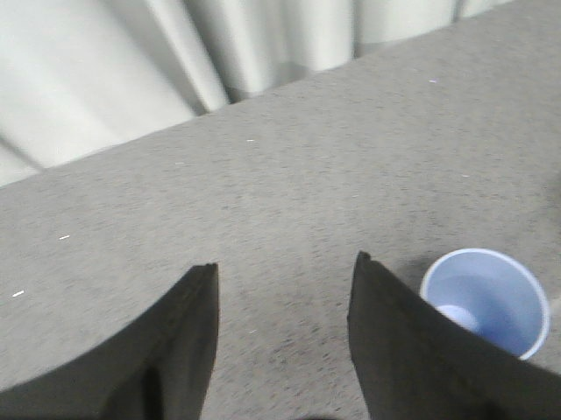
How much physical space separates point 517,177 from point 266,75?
0.999 ft

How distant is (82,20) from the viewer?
1.240ft

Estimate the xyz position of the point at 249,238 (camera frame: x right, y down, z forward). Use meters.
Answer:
(-0.033, 0.050, 0.444)

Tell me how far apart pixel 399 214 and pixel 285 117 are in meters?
0.177

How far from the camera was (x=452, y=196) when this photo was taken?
43.7 cm

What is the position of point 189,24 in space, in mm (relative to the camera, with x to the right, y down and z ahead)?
(-92, -168, 435)

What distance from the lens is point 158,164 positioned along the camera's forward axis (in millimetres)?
502

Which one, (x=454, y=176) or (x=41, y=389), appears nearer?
(x=41, y=389)

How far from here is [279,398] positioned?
1.212ft

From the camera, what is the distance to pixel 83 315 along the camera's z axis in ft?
1.406

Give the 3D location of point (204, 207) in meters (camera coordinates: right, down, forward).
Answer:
(-0.084, 0.019, 0.468)

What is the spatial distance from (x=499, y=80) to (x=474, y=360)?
0.502 meters

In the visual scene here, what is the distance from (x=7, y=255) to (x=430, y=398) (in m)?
0.514

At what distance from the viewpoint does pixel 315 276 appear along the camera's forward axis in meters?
0.415

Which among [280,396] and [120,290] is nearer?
[280,396]

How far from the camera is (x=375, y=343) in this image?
0.329ft

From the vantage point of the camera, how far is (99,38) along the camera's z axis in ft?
1.306

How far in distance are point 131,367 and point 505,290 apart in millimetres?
304

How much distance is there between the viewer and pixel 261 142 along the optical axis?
49.9 cm

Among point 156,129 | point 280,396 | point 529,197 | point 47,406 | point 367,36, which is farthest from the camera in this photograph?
point 367,36

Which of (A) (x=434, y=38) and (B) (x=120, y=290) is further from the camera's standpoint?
(A) (x=434, y=38)

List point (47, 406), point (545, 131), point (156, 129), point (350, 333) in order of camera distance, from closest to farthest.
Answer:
point (47, 406) → point (350, 333) → point (545, 131) → point (156, 129)

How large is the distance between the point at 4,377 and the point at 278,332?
264 millimetres
